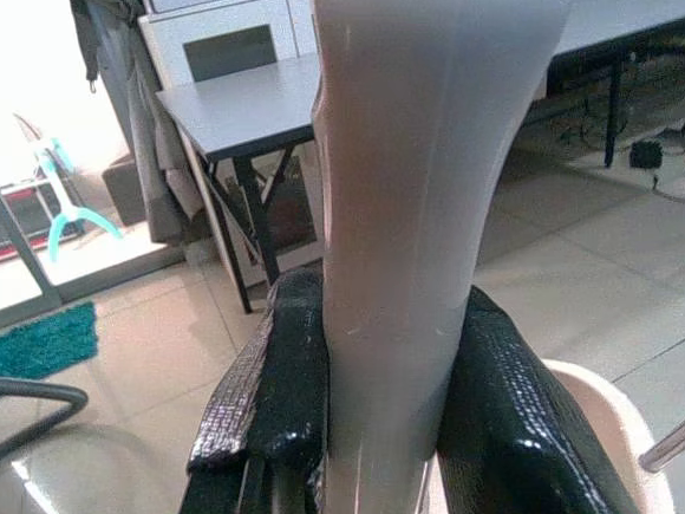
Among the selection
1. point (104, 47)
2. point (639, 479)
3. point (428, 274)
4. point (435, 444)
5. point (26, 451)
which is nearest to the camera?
point (428, 274)

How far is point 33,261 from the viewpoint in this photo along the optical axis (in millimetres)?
1325

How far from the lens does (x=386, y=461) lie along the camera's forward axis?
0.258 ft

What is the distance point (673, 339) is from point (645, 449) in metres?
0.727

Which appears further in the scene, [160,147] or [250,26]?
[160,147]

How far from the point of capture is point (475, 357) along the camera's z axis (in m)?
0.068

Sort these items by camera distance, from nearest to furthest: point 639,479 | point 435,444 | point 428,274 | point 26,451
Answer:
point 428,274, point 435,444, point 639,479, point 26,451

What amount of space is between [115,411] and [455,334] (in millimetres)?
1170

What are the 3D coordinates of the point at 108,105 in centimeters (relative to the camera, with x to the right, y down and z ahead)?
(-65.1, -42.0, 131.4)

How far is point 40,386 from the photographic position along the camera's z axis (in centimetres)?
88.6

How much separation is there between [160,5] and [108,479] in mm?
955

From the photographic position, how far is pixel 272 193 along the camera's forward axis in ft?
2.602

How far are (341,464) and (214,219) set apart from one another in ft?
3.992

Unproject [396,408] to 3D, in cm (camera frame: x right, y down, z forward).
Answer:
(0.8, 2.2, 7.2)

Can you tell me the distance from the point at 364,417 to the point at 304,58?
1.135m

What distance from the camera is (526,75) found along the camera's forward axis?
0.064m

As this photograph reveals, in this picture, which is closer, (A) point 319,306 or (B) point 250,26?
(A) point 319,306

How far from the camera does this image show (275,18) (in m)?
1.077

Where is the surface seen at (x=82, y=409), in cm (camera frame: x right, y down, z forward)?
(-56.6, 33.1, 103.6)

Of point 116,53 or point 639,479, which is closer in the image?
point 639,479

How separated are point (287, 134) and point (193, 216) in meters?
0.777

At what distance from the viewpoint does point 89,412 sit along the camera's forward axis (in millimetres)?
1069

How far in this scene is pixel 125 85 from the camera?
1263 mm
